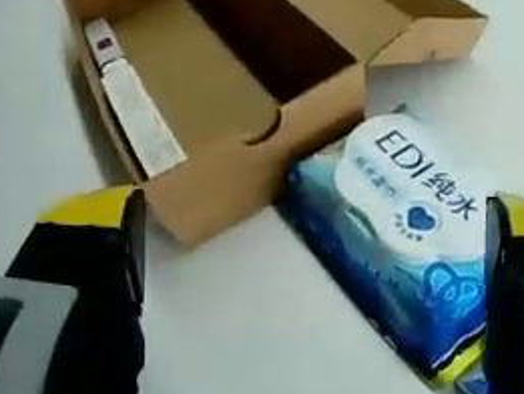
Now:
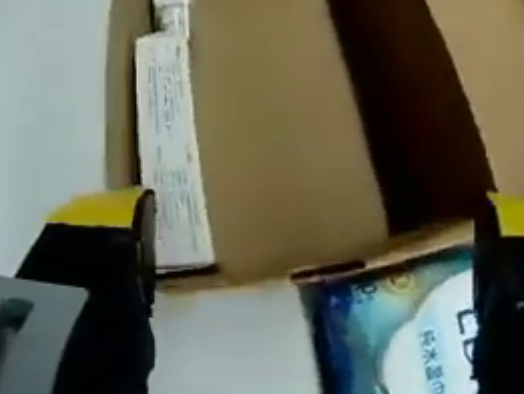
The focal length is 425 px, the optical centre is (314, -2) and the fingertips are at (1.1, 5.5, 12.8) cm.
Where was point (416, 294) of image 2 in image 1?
[342, 144]
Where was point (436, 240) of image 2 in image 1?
[334, 98]
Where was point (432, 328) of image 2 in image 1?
[361, 155]
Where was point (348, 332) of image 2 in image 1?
[308, 192]
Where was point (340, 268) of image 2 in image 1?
[268, 133]
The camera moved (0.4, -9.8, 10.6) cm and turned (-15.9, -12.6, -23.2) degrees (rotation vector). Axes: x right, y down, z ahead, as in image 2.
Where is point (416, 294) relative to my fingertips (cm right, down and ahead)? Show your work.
In image 1: (342, 144)
Lens distortion: too large to triangulate
Depth: about 14.8 cm
Right of the camera: about 4.4 cm
Down from the camera: about 12.8 cm
Offset = (right, down, depth) - fingertips = (4.4, 12.8, 14.8) - (1.1, 5.5, 12.8) = (3.3, 7.3, 2.0) cm
Between the fingers? no
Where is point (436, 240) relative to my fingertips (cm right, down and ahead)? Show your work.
In image 1: (334, 98)
Lens distortion: too large to triangulate
Depth: about 13.9 cm
Right of the camera: about 4.7 cm
Down from the camera: about 9.2 cm
Offset = (right, down, depth) - fingertips = (4.7, 9.2, 13.9) - (1.1, 5.5, 12.8) = (3.6, 3.7, 1.1) cm
Between the fingers? no
